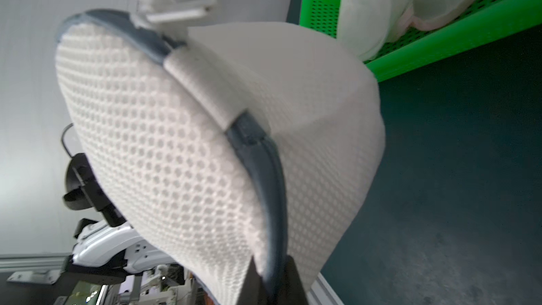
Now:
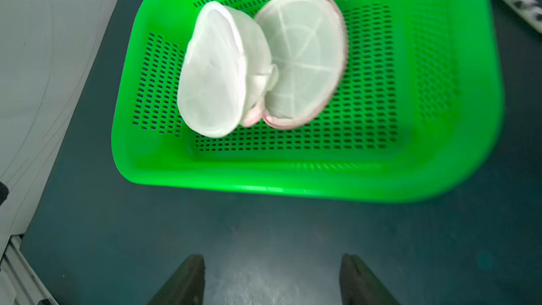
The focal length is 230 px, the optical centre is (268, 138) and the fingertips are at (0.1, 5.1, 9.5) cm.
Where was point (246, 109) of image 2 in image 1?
[395, 17]
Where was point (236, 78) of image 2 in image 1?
out of view
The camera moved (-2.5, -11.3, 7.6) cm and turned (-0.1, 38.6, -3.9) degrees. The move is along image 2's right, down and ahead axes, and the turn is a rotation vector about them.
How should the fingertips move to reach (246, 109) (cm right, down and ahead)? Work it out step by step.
Match in image 1: (395, 17)
Lens distortion: small, but non-square pixels can throw off triangulation
Estimated depth ~ 28.0 cm
Right of the camera ~ -2.6 cm
Down from the camera ~ -3.3 cm
Offset = (right, down, depth) - fingertips = (-2.6, -3.3, 28.0) - (0.1, 5.1, 9.5) = (-2.7, -8.4, 18.5) cm
Between the fingers? no
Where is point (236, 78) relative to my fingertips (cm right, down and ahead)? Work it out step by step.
Match in image 1: out of view, so can't triangulate
Estimated depth ~ 26.9 cm
Right of the camera ~ -3.8 cm
Down from the camera ~ -6.5 cm
Offset = (right, down, depth) - fingertips = (-3.8, -6.5, 26.9) - (0.1, 5.1, 9.5) = (-3.9, -11.6, 17.4) cm
Between the fingers? no
